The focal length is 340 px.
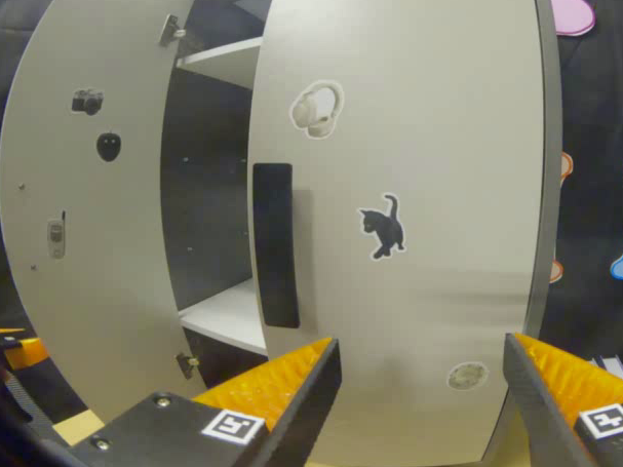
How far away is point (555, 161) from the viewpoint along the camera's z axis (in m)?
0.206

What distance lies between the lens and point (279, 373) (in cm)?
12.6

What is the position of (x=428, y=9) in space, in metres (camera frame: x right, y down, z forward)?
(0.085, -0.223, 0.215)

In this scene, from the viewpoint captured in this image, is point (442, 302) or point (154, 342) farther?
point (154, 342)

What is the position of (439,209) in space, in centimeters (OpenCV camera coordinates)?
(10.2, -2.1, 24.9)

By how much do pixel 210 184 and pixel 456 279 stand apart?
456 mm

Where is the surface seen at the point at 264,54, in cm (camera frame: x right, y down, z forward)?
(-5.9, -18.9, 27.9)

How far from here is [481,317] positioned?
0.253 m

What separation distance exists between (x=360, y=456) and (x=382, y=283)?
0.297 metres

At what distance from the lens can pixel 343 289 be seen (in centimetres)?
29.4

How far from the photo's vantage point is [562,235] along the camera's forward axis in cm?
52.5

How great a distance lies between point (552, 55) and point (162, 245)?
0.546 meters

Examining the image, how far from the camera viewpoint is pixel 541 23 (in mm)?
181

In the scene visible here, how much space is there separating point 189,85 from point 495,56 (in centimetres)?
44.9

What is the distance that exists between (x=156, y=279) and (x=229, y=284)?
0.643ft

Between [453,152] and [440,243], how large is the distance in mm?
86

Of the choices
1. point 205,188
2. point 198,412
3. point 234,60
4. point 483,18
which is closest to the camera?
point 198,412

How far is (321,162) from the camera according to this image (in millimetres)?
277

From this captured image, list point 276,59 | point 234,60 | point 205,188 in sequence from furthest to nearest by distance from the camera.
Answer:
point 205,188 → point 234,60 → point 276,59

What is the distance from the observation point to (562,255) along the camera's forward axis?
1.755 ft

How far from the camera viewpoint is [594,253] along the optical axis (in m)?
0.497

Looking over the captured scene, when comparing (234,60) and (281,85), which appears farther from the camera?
(234,60)
